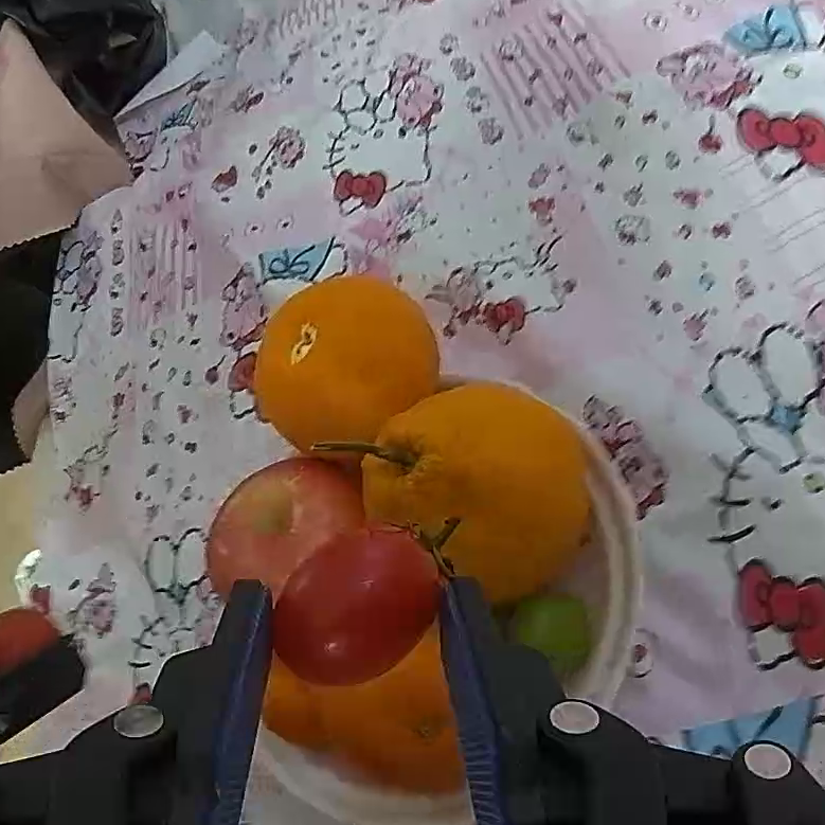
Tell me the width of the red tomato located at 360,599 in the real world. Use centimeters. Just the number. 3.5
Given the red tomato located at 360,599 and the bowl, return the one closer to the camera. red tomato
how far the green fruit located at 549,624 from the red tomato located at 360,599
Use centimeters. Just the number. 12.9
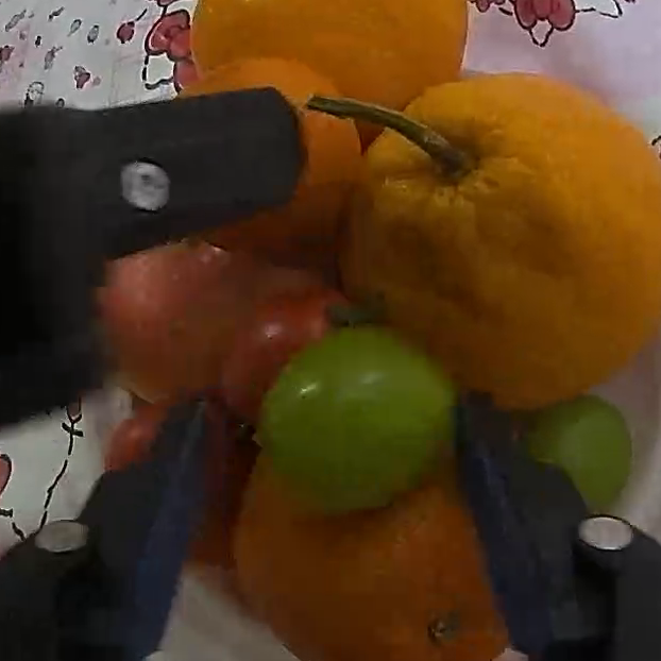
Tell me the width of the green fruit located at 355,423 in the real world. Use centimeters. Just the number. 3.5
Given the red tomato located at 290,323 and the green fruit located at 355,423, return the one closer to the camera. green fruit
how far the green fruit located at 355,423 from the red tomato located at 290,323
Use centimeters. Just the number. 3.2
